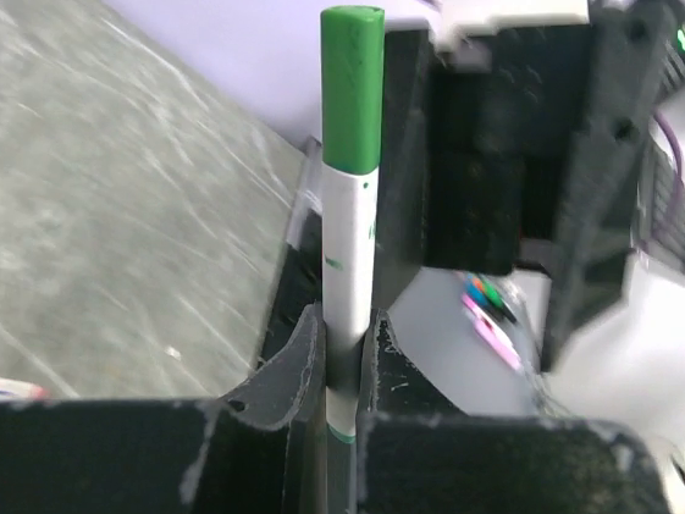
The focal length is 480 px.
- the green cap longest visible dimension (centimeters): 3.1
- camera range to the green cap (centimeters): 8.4
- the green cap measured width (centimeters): 1.1
